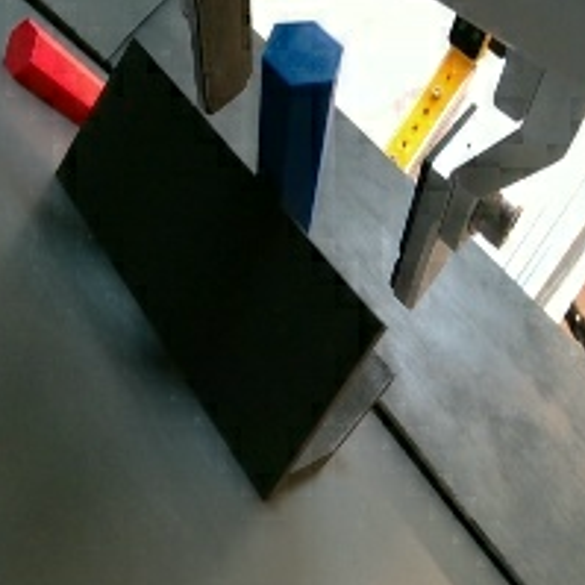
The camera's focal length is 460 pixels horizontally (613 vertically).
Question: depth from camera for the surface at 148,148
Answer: around 6.1 inches

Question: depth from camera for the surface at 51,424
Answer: around 3.3 inches

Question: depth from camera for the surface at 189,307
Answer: around 5.6 inches

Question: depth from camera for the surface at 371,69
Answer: around 23.7 inches

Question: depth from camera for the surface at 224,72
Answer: around 5.8 inches

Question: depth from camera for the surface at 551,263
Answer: around 19.4 inches

